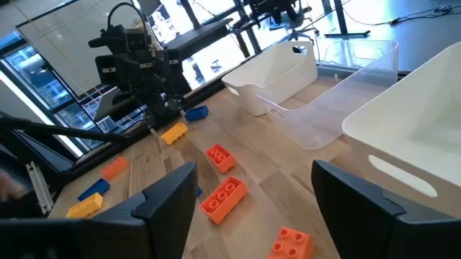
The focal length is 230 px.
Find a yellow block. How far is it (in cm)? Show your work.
Location: (171, 135)
Opposite edges: (165, 140), (184, 125)
Span in pixels = √((184 − 165)² + (140 − 125)²) = 24 px
Real span ≈ 6.4 cm
Depth = focal length × real span / span in pixels = 230 × 6.4 / 24 = 61.3 cm
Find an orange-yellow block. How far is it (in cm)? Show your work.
Location: (293, 245)
Opposite edges: (274, 243), (313, 243)
Span in pixels = 313 − 274 = 39 px
Real span ≈ 3.9 cm
Depth = focal length × real span / span in pixels = 230 × 3.9 / 39 = 23.0 cm
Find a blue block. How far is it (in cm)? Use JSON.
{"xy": [197, 114], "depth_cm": 64.2}
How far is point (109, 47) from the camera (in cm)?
57.1
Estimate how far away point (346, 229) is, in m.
0.080
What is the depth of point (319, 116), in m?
0.318
